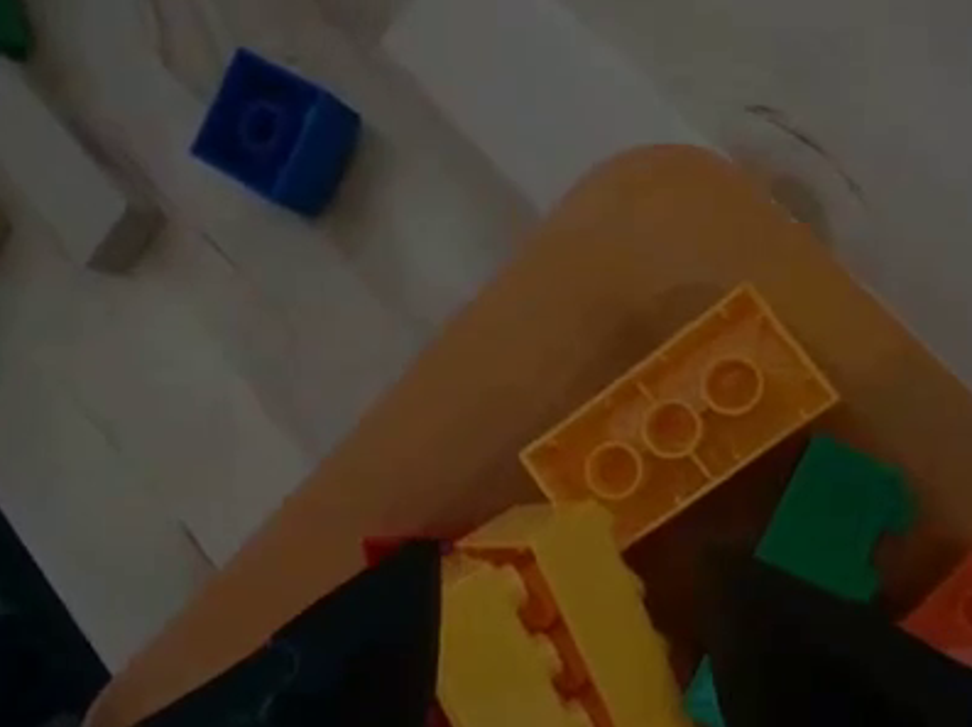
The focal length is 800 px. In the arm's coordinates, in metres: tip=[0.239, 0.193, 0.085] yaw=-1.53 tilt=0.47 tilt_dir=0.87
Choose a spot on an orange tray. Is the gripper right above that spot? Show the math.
Orange tray: at (645, 282)
Going straight down, the gripper lands at: (667, 499)
Gap right in the picture ≈ -0.010 m
Gap up in the picture ≈ 0.051 m
Picture right, in the arm's axes = (cos(yaw), sin(yaw)) = (cos(-1.53), sin(-1.53)) = (0.041, -0.999)
Picture up, in the arm's axes = (-sin(yaw), cos(yaw)) = (0.999, 0.041)
Move = gap right × picture right + gap up × picture up = -0.010 × (0.041, -0.999) + 0.051 × (0.999, 0.041) = (0.051, 0.012) m
New position = tip + move = (0.239, 0.193) + (0.051, 0.012) = (0.290, 0.205) m
Length of the move = √(0.051² + 0.012²) = 0.052 m
Lined up (within 0.02 m)? 0.052 ≥ 0.02, so no
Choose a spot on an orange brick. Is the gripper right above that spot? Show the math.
Orange brick: at (681, 414)
Going straight down, the gripper lands at: (667, 499)
Gap right in the picture ≈ 0.003 m
Gap up in the picture ≈ 0.019 m
Picture right, in the arm's axes = (cos(yaw), sin(yaw)) = (cos(-1.53), sin(-1.53)) = (0.041, -0.999)
Picture up, in the arm's axes = (-sin(yaw), cos(yaw)) = (0.999, 0.041)
Move = gap right × picture right + gap up × picture up = 0.003 × (0.041, -0.999) + 0.019 × (0.999, 0.041) = (0.019, -0.002) m
New position = tip + move = (0.239, 0.193) + (0.019, -0.002) = (0.258, 0.191) m
Length of the move = √(0.019² + (-0.002)²) = 0.019 m
Lined up (within 0.02 m)? 0.019 < 0.02, so yes
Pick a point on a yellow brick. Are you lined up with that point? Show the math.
Yellow brick: at (517, 706)
Going straight down, the gripper lands at: (667, 499)
Gap right in the picture ≈ -0.023 m
Gap up in the picture ≈ -0.038 m
Picture right, in the arm's axes = (cos(yaw), sin(yaw)) = (cos(-1.53), sin(-1.53)) = (0.041, -0.999)
Picture up, in the arm's axes = (-sin(yaw), cos(yaw)) = (0.999, 0.041)
Move = gap right × picture right + gap up × picture up = -0.023 × (0.041, -0.999) + (-0.038) × (0.999, 0.041) = (-0.039, 0.021) m
New position = tip + move = (0.239, 0.193) + (-0.039, 0.021) = (0.200, 0.214) m
Length of the move = √((-0.039)² + 0.021²) = 0.044 m
Lined up (within 0.02 m)? 0.044 ≥ 0.02, so no
